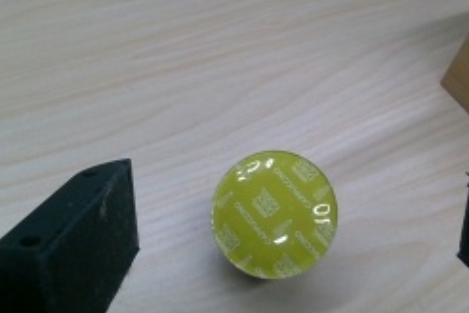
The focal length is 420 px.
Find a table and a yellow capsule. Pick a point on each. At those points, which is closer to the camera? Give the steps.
Table: pixel (147, 48), depth ~ 27.5 cm
Yellow capsule: pixel (275, 214), depth ~ 16.9 cm
Compare the depths: 16.9 < 27.5
Answer: yellow capsule
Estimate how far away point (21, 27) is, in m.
0.280
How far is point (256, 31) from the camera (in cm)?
29.1
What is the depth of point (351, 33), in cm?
29.7
